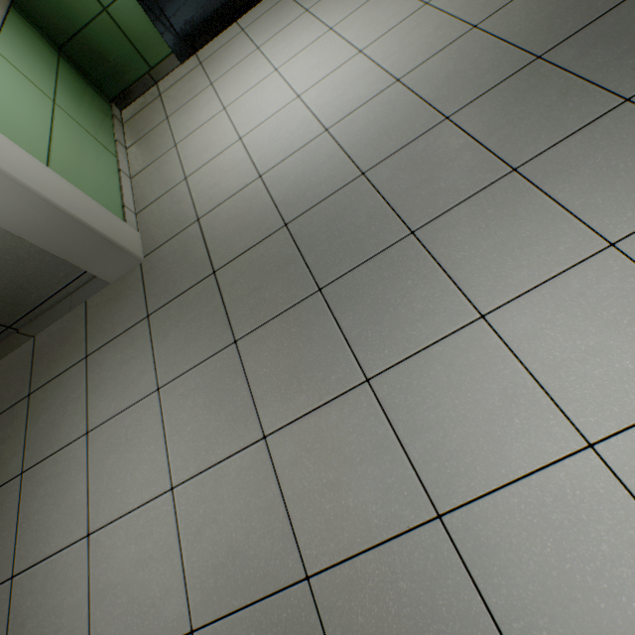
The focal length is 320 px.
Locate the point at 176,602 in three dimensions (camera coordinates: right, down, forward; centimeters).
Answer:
(-54, 110, 122)

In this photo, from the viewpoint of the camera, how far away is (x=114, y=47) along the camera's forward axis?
297 centimetres

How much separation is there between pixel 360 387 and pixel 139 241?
1911mm

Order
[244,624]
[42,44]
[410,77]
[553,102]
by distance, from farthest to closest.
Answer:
[42,44] → [410,77] → [553,102] → [244,624]

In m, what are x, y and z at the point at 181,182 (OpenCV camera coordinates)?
(-1.02, -1.01, 2.38)

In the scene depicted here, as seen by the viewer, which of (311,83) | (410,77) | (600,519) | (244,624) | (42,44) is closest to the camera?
(600,519)

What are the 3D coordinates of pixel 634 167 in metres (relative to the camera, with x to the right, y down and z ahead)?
(1.20, -0.57, 1.21)

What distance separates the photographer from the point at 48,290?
2.09 metres

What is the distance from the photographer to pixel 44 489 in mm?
1704

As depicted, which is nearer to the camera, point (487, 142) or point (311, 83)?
point (487, 142)

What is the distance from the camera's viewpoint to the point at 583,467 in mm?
935

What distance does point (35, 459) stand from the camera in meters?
1.82

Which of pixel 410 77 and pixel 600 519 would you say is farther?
pixel 410 77

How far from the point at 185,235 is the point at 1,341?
1557 mm

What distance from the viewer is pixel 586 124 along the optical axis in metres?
1.34

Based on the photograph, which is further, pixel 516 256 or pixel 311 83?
pixel 311 83

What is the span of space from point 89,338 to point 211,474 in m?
1.35

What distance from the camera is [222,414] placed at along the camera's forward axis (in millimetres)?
1468

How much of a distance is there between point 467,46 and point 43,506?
3.40 meters

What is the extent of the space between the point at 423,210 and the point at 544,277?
0.58 m

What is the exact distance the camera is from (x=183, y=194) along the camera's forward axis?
7.54ft

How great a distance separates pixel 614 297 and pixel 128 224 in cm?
269

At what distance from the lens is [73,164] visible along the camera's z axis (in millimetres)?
2090
